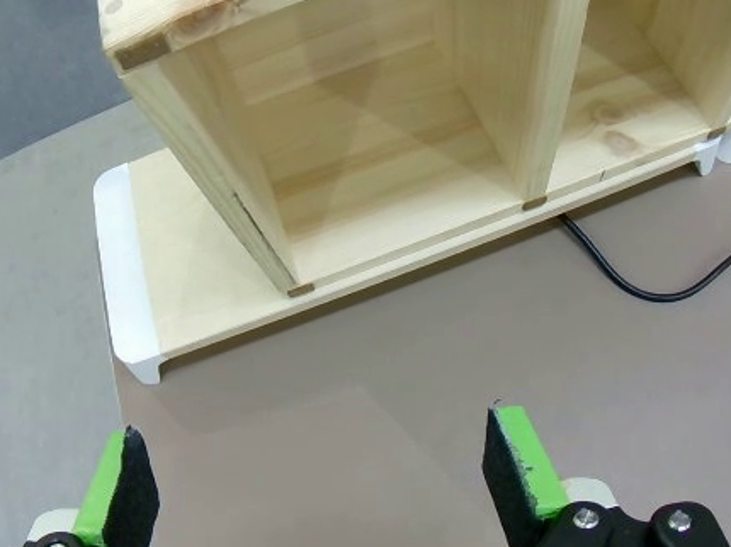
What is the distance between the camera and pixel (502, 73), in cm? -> Roughly 40.4 cm
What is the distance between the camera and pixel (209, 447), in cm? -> Roughly 48.8 cm
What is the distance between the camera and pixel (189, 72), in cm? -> Roughly 28.6 cm
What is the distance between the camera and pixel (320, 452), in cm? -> Roughly 47.5 cm
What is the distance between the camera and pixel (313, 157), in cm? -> Roughly 49.6 cm
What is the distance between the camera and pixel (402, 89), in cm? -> Roughly 51.0 cm
